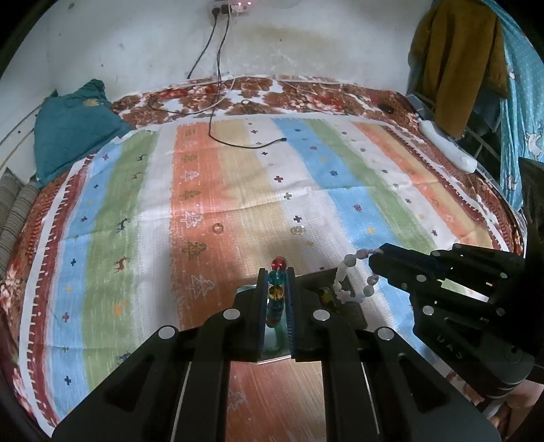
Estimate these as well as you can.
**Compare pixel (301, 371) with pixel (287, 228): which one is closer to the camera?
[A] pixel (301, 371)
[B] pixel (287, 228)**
[A]

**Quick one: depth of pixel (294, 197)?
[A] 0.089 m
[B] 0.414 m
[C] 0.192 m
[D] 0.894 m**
[B]

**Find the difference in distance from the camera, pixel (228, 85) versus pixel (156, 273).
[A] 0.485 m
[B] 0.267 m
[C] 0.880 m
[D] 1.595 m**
[A]

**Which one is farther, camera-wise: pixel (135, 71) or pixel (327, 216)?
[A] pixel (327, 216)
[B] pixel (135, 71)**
[B]

